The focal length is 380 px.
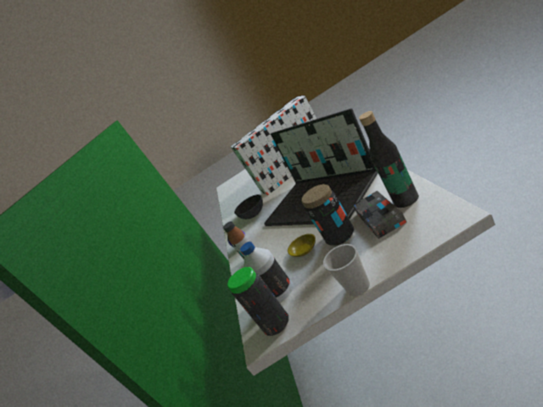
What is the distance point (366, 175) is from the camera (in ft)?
3.44

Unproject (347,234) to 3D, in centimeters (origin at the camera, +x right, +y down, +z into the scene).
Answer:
(17.4, 7.1, 86.8)

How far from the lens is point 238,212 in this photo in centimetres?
128.4

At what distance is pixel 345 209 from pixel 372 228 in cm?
15.9

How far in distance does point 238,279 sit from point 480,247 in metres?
1.45

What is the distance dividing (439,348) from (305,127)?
101.7cm

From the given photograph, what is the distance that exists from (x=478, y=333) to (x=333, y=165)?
0.90m

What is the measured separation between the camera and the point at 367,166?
1.05 m

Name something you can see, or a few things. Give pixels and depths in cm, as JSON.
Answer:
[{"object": "bottle", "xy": [389, 164], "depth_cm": 81.1}, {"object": "jar", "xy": [258, 301], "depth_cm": 71.1}, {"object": "laptop", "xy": [323, 162], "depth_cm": 113.7}]

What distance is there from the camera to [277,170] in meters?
1.33

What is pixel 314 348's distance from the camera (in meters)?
1.78

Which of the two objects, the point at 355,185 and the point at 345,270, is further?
the point at 355,185

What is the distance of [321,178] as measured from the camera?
1180 millimetres

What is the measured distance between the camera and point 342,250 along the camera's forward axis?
73.7 centimetres

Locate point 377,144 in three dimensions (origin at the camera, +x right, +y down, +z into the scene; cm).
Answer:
(22.4, -12.5, 80.3)

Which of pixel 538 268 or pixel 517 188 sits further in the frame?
pixel 517 188

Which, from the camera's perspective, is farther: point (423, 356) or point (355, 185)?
point (423, 356)

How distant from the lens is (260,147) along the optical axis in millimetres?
1289
